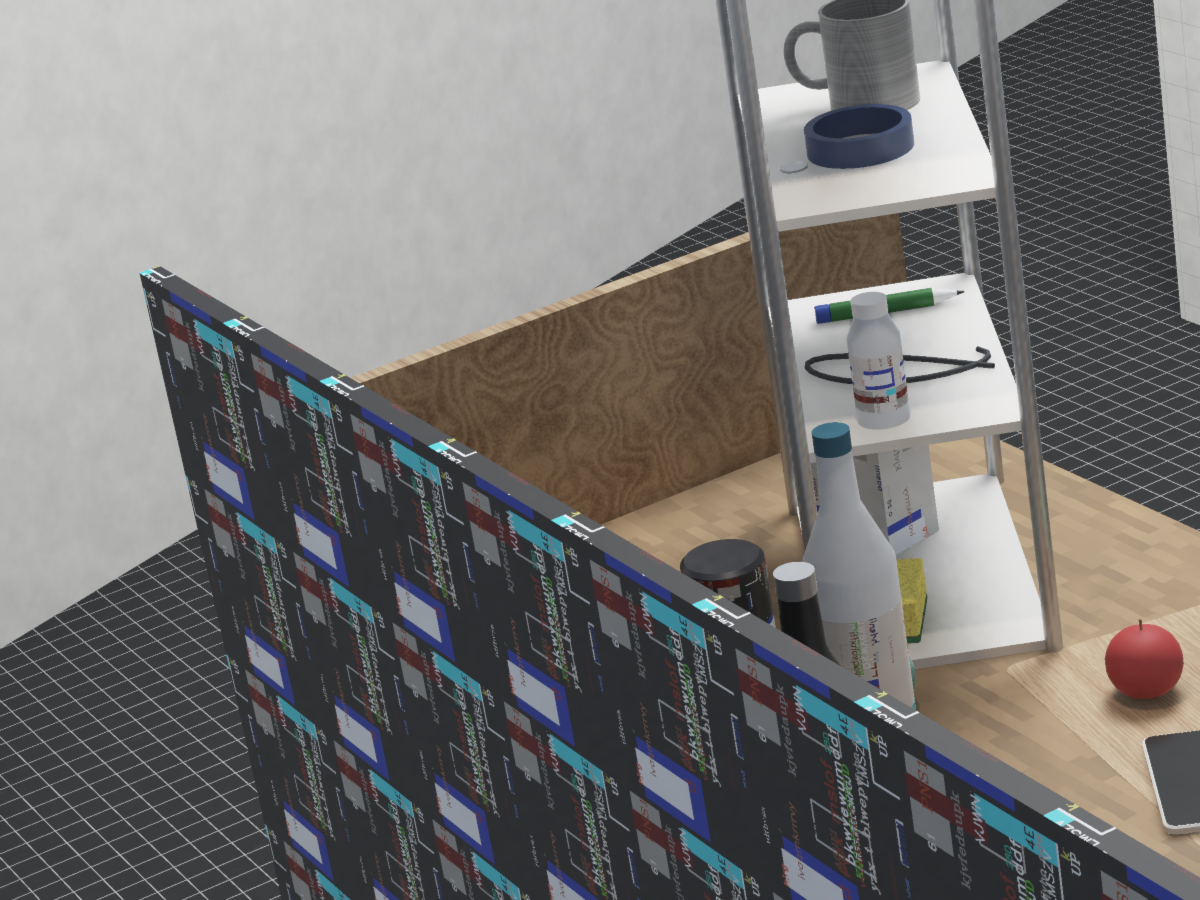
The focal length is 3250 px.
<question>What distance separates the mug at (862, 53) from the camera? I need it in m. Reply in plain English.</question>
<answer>Close to 2.80 metres.</answer>
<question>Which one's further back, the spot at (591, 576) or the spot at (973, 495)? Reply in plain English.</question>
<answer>The spot at (973, 495).</answer>
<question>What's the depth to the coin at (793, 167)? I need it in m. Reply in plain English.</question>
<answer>About 2.73 metres.</answer>
